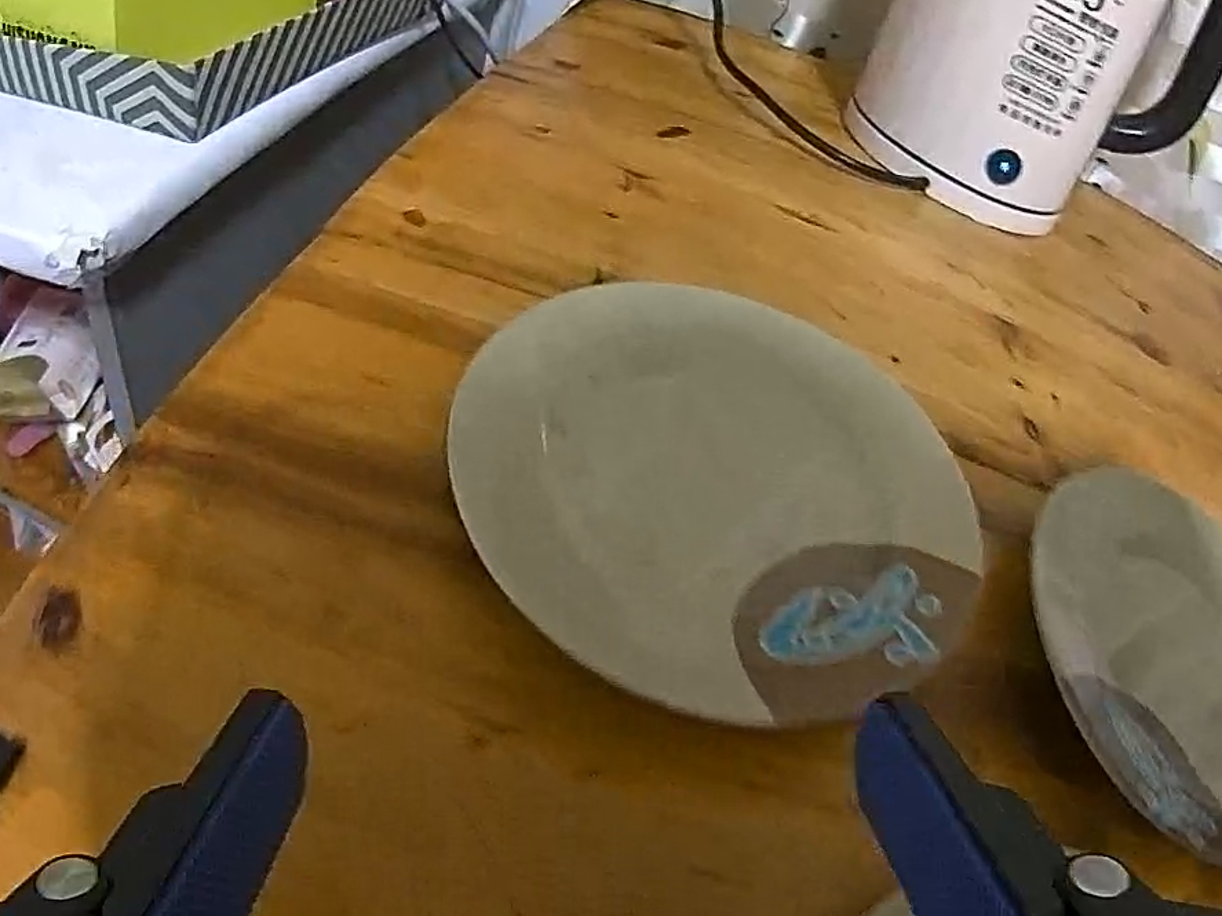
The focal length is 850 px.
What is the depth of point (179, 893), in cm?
7.0
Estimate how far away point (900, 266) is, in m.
0.35
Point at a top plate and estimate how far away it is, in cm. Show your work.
Position in the image: (712, 503)
Edges: (463, 380), (960, 628)
Size in the image = √((960 - 463)² + (628 - 380)²) = 555 px
Real size ≈ 14.5 cm
Depth = focal length × real size / size in the image = 850 × 14.5 / 555 = 22.2 cm
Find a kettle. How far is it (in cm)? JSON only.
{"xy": [1027, 11], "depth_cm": 32.5}
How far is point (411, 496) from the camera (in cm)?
21.7
